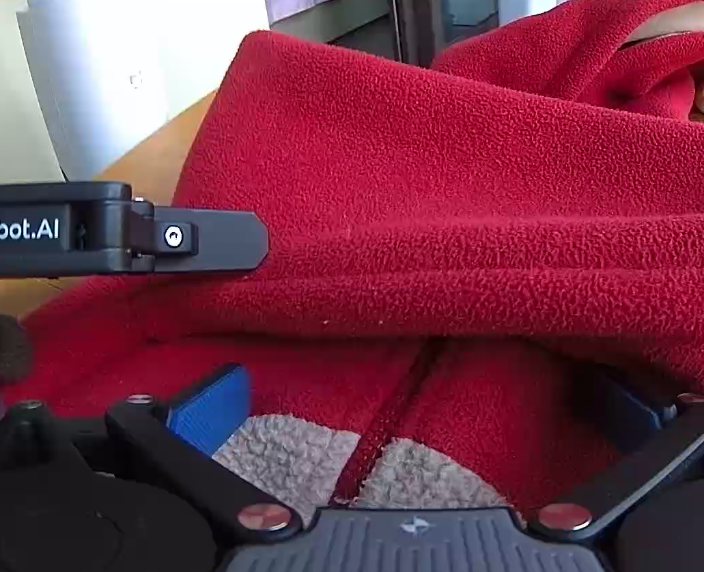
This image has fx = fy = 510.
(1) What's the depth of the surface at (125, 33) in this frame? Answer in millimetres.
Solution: 334 millimetres, roughly.
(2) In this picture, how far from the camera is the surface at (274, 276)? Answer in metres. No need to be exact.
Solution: 0.15 metres or so.
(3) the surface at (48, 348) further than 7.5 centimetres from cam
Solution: yes
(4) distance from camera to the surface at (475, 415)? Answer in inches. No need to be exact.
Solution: Roughly 4 inches.
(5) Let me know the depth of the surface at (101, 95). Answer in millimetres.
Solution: I'd estimate 355 millimetres.
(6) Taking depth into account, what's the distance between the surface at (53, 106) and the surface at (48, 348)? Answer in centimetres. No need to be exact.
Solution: My estimate is 31 centimetres.
